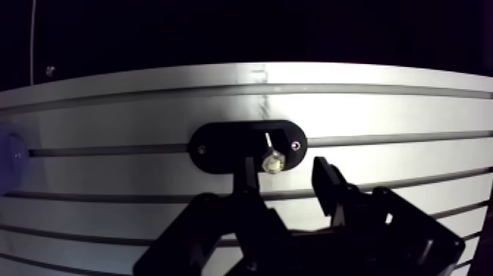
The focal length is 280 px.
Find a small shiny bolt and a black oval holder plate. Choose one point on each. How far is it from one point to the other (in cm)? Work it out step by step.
Small shiny bolt: pixel (295, 144), depth ≈ 24.6 cm
Black oval holder plate: pixel (224, 142), depth ≈ 24.4 cm
Gap in the image plane ≈ 6.2 cm
Depth gap = 24.6 - 24.4 = 0.2 cm
Straight-line distance = √(gap in the image plane² + depth gap²) = √(6.2² + 0.2²) = 6.2 cm
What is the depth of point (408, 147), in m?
0.257
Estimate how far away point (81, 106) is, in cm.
24.8
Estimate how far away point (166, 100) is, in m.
0.247
